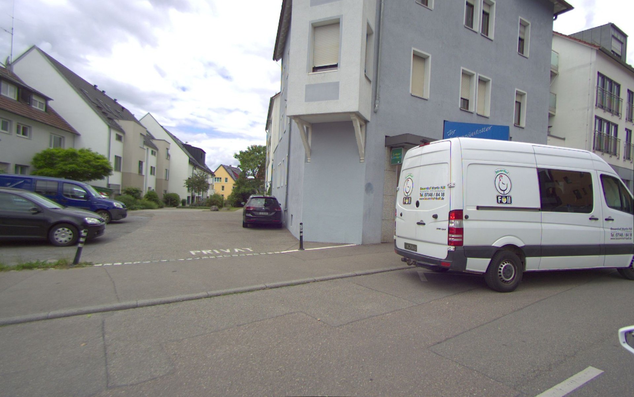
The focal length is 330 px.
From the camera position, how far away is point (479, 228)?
214 inches

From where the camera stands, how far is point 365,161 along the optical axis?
33.9 ft

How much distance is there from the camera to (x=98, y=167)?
24177mm

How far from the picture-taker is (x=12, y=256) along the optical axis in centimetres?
705

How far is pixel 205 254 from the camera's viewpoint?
8.05 metres

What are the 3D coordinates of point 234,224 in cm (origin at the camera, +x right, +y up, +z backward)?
(-392, -104, -1508)

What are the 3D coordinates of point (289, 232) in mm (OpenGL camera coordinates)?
(-1221, -1195, -13060)

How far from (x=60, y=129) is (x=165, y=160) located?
19118mm

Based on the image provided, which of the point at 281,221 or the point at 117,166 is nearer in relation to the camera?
the point at 281,221

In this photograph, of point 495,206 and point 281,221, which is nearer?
point 495,206

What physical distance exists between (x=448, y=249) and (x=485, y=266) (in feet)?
2.67

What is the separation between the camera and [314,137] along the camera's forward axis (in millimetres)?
11003

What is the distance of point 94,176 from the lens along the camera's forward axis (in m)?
24.5

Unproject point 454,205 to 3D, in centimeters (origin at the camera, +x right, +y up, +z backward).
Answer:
(223, -7, -537)

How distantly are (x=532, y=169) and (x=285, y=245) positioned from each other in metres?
6.35

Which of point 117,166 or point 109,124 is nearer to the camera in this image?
point 109,124

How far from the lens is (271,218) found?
14.3 meters

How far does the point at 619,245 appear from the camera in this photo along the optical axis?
21.4ft

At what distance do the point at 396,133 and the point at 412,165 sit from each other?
14.3ft

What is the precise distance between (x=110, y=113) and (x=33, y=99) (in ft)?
21.3

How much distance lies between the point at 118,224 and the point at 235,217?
6197mm

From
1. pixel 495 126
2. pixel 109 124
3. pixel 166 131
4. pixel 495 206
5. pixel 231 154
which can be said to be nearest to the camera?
pixel 495 206

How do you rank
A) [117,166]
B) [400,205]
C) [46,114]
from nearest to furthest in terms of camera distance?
[400,205] → [46,114] → [117,166]
